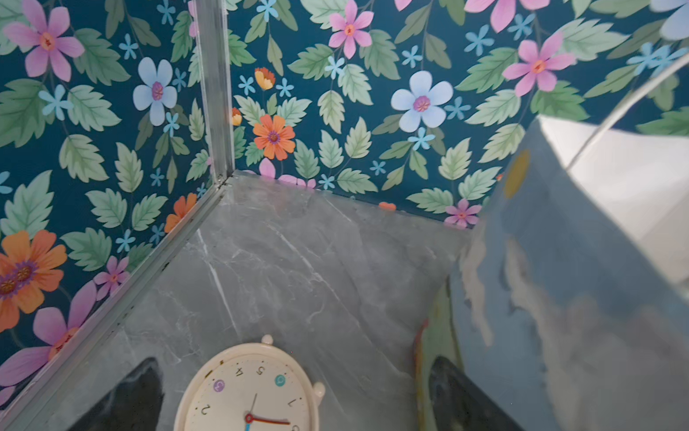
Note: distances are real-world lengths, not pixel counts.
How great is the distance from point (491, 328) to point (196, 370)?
0.920ft

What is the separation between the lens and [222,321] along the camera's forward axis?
34.4cm

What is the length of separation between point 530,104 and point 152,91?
0.547 metres

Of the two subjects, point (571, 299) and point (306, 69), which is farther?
point (306, 69)

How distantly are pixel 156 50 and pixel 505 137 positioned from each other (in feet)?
1.746

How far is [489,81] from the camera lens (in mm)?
461

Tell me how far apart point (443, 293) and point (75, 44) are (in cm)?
44.2

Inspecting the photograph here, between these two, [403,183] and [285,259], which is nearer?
[285,259]

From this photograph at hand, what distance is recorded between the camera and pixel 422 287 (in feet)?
1.466

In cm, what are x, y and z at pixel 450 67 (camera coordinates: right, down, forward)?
(15.1, -20.3, 45.7)

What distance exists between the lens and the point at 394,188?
57.9 centimetres

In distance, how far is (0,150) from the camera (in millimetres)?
220

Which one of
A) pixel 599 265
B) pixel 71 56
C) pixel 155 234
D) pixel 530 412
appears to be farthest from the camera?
pixel 155 234

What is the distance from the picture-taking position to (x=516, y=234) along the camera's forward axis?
0.192 metres

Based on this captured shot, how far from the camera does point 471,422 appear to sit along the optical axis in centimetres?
7.9

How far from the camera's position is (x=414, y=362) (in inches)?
14.19

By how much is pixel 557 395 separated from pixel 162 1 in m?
0.528

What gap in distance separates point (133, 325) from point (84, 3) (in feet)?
1.092

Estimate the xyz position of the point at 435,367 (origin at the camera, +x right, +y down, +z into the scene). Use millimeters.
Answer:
(27, 43, 97)

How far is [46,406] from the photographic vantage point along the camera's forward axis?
0.820 ft

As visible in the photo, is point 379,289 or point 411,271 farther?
point 411,271

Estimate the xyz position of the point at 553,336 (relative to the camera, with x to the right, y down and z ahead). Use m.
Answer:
(0.091, 0.050, 0.151)

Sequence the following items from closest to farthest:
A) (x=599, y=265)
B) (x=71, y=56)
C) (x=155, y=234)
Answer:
(x=599, y=265), (x=71, y=56), (x=155, y=234)
